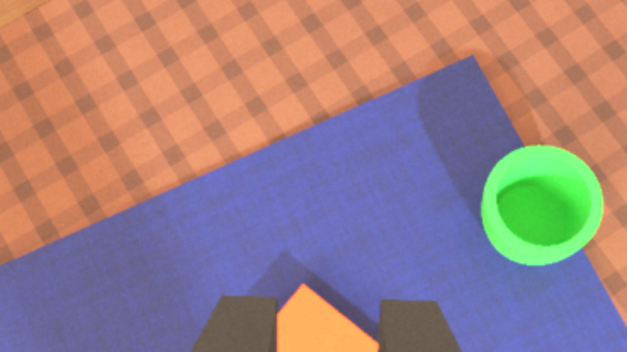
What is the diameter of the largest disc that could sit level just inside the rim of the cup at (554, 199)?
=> 0.039 m
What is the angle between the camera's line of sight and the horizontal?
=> 72°
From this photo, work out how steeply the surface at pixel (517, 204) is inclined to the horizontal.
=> 0°
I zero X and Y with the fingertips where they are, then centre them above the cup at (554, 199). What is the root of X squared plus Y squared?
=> 0.128 m
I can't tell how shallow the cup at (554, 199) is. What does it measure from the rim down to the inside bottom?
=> 0.028 m
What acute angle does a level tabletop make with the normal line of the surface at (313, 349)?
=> 90°
